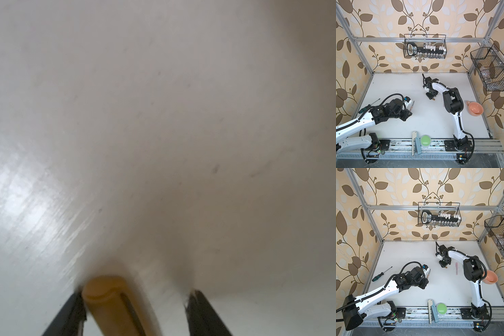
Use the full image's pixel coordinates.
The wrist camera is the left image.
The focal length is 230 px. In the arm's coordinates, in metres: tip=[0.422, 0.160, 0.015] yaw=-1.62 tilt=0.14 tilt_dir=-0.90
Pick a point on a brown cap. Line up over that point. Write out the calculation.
Brown cap: at (120, 322)
Spot straight below the gripper: (134, 305)
Error right in the image ≈ -0.006 m
Error up in the image ≈ 0.001 m
Image right, in the arm's axes = (cos(yaw), sin(yaw)) = (cos(-1.62), sin(-1.62)) = (-0.049, -0.999)
Image up, in the arm's axes = (-sin(yaw), cos(yaw)) = (0.999, -0.049)
Move = error right * image right + error up * image up = -0.006 * (-0.049, -0.999) + 0.001 * (0.999, -0.049) = (0.001, 0.006) m
Goal = tip + move = (0.422, 0.160) + (0.001, 0.006) = (0.423, 0.166) m
Length of the move = sqrt(0.001^2 + 0.006^2) = 0.006 m
Already lined up (within 0.02 m)? 0.006 < 0.02, so yes
